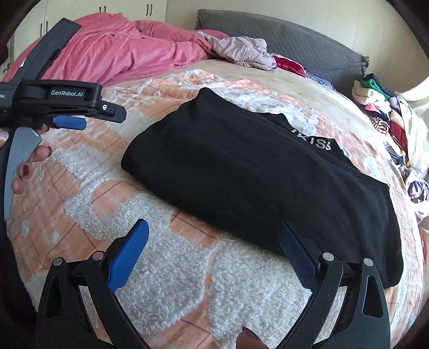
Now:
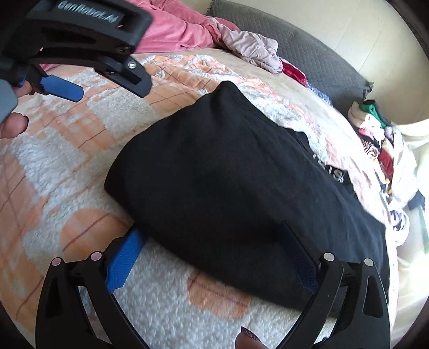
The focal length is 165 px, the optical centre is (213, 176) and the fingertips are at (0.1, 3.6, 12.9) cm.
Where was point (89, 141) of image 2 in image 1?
[110, 146]
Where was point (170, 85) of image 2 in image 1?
[165, 100]
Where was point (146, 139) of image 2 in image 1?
[143, 139]
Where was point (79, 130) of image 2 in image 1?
[102, 141]
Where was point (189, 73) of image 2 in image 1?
[179, 89]
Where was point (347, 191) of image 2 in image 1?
[337, 158]
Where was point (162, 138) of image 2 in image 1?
[154, 138]
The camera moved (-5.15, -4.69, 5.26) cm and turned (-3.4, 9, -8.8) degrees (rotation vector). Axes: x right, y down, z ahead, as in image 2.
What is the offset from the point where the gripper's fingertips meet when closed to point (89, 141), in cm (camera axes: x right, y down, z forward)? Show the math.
Match in image 1: (110, 146)
Lens distortion: too large to triangulate
Depth ≈ 12.7 cm
Right of the camera ≈ -12.2 cm
Down from the camera ≈ -3.4 cm
Offset = (right, down, depth) - fingertips = (-12.2, -3.4, 12.7) - (0.1, 3.6, 12.9) = (-12.3, -7.0, -0.2) cm
Between the fingers? no
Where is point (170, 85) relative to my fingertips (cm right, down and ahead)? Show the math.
Match in image 1: (165, 100)
Lens distortion: large, but it mostly cancels out here
Corrected for the turn = (165, 100) rotated by (3.4, -9, 8.8) degrees = (148, 74)
Shift in x = 148 - 170 = -22 px
Pixels from centre = 148 - 213 = -65 px
Depth = (focal length · move right - pixels from centre · move ahead) / shift = (165 · (-5.15) - (-65) · 5.26) / (-22) = (-849.75 - (-341.9)) / (-22) = -507.85 / (-22) = 23.1 cm
Right of the camera ≈ -6.9 cm
Down from the camera ≈ -14.6 cm
Offset = (right, down, depth) - fingertips = (-6.9, -14.6, 23.1) - (0.1, 3.6, 12.9) = (-7.0, -18.2, 10.2) cm
Between the fingers? no
